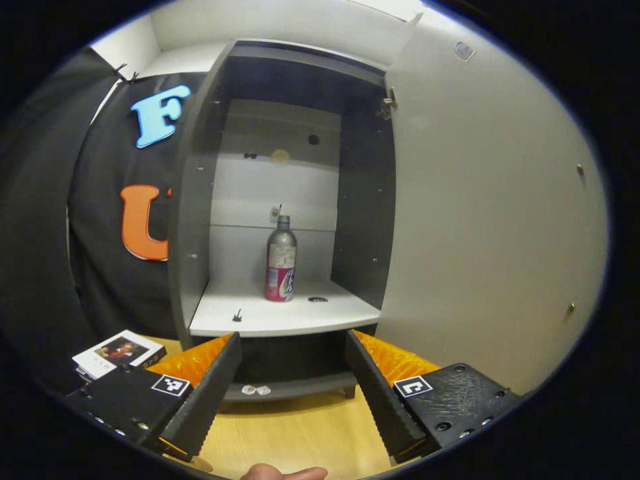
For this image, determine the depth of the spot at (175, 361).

3.2 inches.

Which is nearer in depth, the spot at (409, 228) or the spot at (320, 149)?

The spot at (409, 228).

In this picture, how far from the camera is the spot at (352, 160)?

20.2 inches.

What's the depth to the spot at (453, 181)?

9.3 inches.

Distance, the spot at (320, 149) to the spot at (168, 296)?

28.3 inches.

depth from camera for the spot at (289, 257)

15.7 inches.

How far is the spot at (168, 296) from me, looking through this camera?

21.8 inches.

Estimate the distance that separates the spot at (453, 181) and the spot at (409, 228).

4.5 inches.

